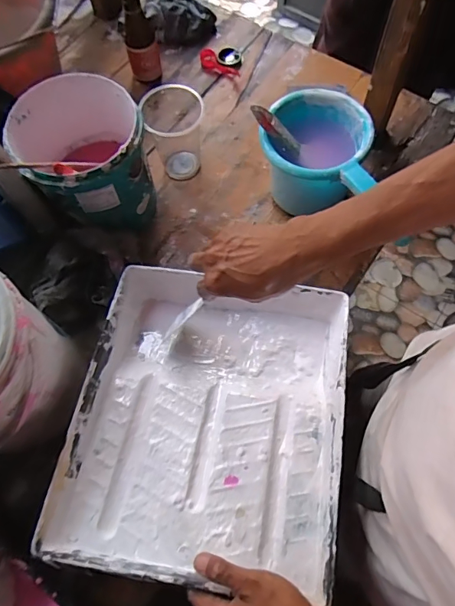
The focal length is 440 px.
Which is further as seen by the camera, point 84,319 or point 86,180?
point 84,319

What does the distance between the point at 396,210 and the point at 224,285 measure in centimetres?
15.5

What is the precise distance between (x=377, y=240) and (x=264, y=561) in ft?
1.095

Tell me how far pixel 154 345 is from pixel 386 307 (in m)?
1.032

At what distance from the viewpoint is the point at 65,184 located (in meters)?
0.523

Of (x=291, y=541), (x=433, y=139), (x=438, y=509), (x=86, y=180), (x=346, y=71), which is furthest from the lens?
(x=346, y=71)

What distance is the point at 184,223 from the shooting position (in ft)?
2.239

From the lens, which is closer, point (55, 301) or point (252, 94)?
point (55, 301)

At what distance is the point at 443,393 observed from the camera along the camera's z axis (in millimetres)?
307

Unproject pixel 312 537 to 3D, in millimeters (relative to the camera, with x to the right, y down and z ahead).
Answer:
(87, 242, 438)

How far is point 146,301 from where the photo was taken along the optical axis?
61.2 cm

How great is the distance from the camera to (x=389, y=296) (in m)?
1.427

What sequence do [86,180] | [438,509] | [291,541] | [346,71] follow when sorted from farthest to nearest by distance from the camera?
[346,71] → [86,180] → [291,541] → [438,509]

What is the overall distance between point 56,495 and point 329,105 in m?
0.594

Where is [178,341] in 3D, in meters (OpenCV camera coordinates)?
(-0.066, 0.052, 0.584)

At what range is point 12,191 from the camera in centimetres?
54.8

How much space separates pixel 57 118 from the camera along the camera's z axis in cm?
61.1

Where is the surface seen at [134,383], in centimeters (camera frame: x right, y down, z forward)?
(-11.6, 10.2, 54.6)

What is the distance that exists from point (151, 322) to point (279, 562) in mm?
335

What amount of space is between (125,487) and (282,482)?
6.87 inches

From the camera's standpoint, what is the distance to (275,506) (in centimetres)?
46.1

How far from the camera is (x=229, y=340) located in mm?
585
